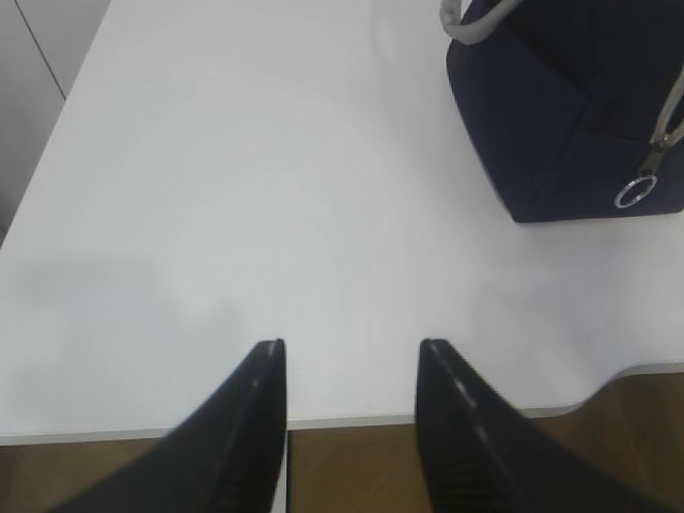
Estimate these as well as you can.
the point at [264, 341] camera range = 364 mm
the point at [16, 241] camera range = 423 mm
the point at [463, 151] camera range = 475 mm
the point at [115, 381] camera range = 349 mm
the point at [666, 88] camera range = 303 mm
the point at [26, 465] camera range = 324 mm
